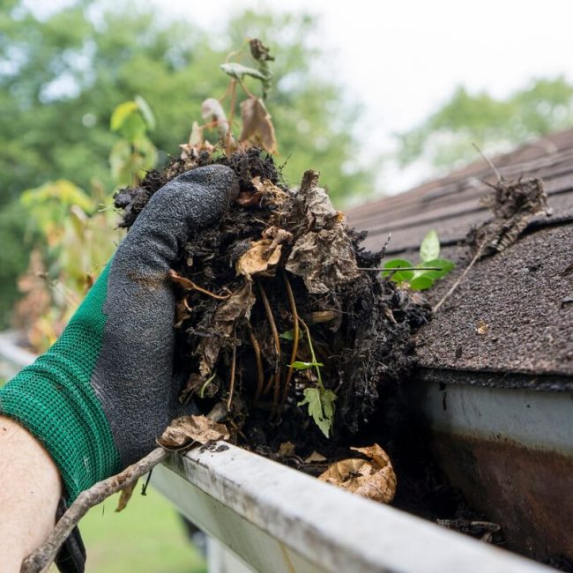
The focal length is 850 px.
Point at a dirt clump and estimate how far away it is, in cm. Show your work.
Location: (285, 312)
Edge pixels: (192, 148), (353, 444)
Span in the image = √((353 − 192)² + (444 − 148)²) = 337 px
Real span ≈ 17.1 cm
Depth = focal length × real span ÷ span in the image = 850 × 17.1 ÷ 337 = 43.1 cm
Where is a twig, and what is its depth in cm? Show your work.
Location: (84, 506)
Edge pixels: (20, 569), (161, 448)
Span in the image = √((161 − 20)² + (569 − 448)²) = 186 px
Real span ≈ 8.4 cm
Depth = focal length × real span ÷ span in the image = 850 × 8.4 ÷ 186 = 38.4 cm
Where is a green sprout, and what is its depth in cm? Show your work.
Location: (425, 263)
Edge pixels: (389, 279), (452, 261)
Span in the image = √((452 − 389)² + (279 − 261)²) = 66 px
Real span ≈ 4.0 cm
Depth = focal length × real span ÷ span in the image = 850 × 4.0 ÷ 66 = 51.5 cm
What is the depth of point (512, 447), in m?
0.38
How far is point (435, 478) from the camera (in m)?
0.43
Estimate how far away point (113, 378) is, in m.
0.42
